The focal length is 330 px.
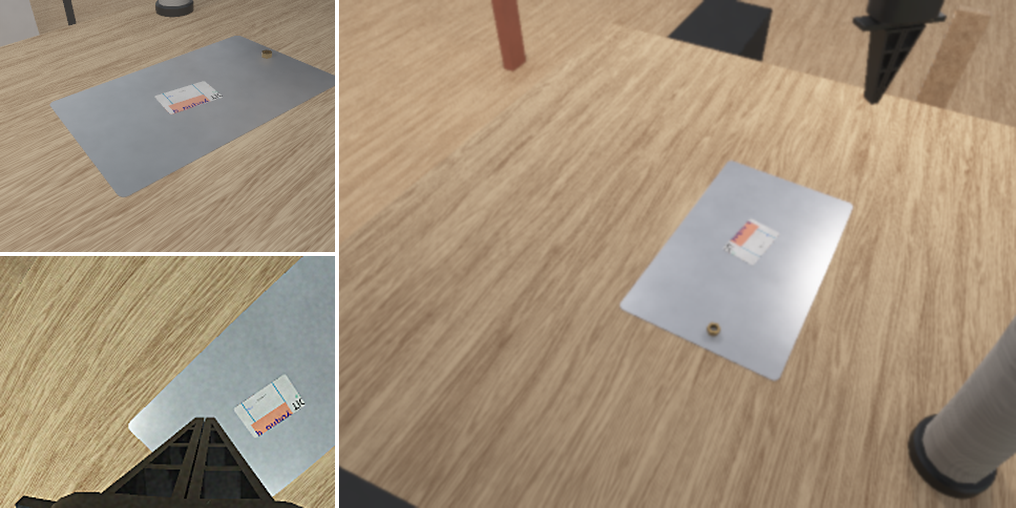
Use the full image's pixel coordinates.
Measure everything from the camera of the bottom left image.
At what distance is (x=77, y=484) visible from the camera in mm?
526

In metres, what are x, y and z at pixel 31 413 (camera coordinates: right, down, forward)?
(-0.228, 0.052, 0.515)

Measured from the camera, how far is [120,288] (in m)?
0.44

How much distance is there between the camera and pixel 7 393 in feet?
1.70

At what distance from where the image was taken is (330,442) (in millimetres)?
424

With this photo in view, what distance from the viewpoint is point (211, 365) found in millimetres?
436

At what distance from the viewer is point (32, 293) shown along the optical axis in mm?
472

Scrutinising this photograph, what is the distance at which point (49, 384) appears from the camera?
1.626ft

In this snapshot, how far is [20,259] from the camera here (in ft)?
3.81

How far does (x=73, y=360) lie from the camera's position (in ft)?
1.57
